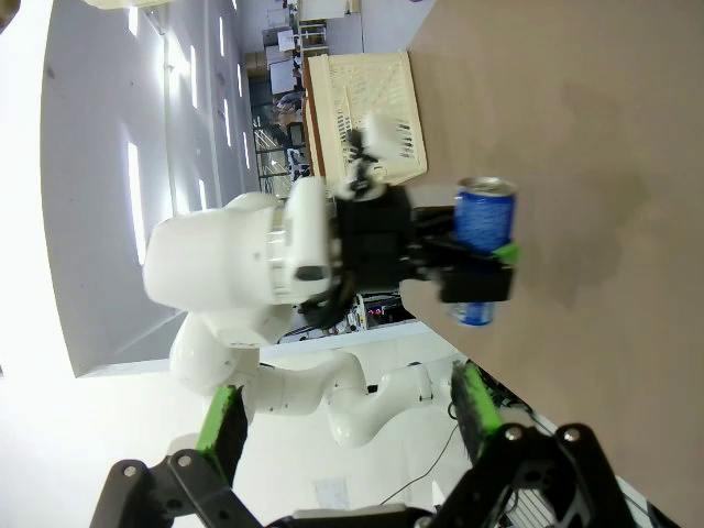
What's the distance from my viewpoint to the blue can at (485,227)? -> 0.310m
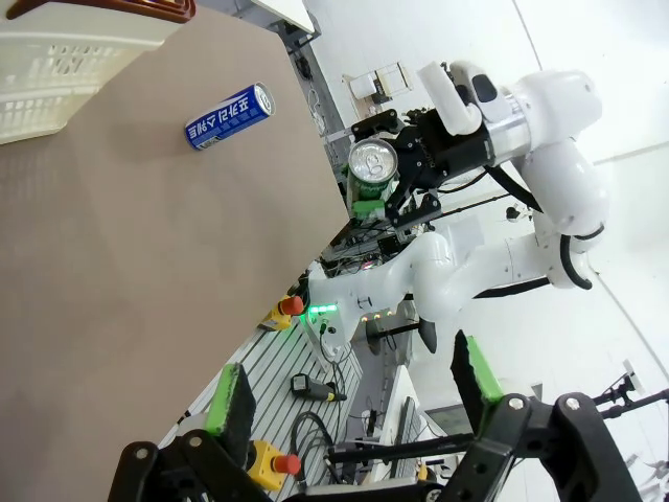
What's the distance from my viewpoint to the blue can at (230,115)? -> 0.485m
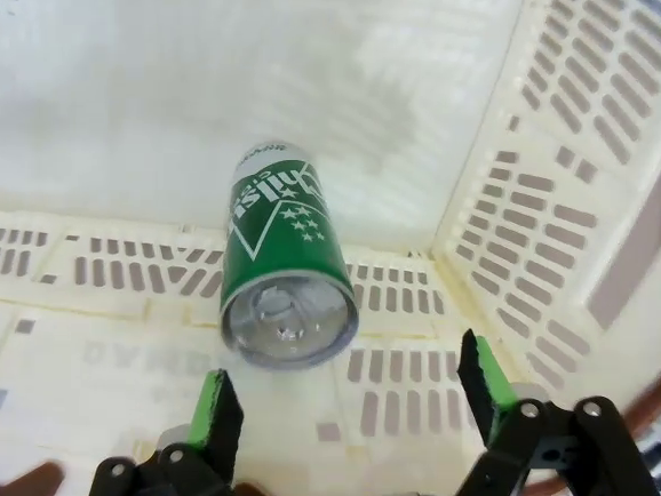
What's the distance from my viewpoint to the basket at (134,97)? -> 0.213m
